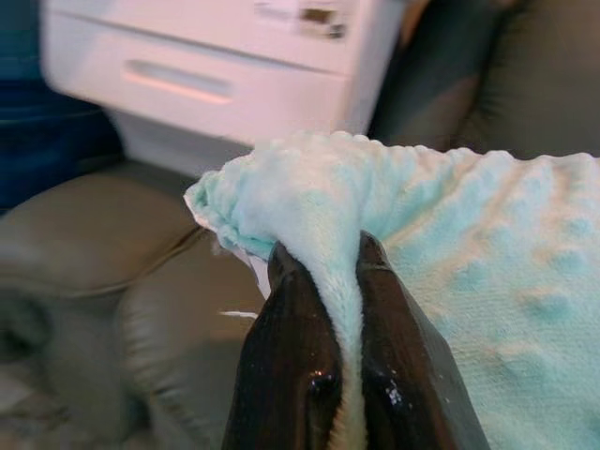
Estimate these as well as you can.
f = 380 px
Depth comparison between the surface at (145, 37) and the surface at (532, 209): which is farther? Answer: the surface at (145, 37)
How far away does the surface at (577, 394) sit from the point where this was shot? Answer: 0.081 meters
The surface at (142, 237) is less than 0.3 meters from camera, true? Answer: no
